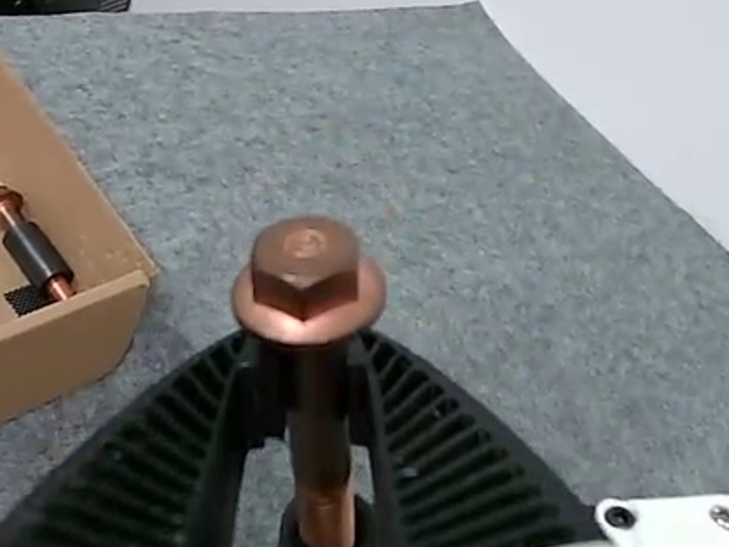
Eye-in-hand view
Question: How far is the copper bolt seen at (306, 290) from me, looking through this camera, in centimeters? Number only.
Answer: 10.8

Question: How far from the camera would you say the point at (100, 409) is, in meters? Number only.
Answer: 0.358

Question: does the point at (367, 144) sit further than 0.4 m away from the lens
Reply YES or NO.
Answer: YES

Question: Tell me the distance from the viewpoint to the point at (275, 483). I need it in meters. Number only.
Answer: 0.363

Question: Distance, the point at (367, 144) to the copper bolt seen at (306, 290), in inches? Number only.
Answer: 19.2

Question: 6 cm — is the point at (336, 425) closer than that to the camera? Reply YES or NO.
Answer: NO

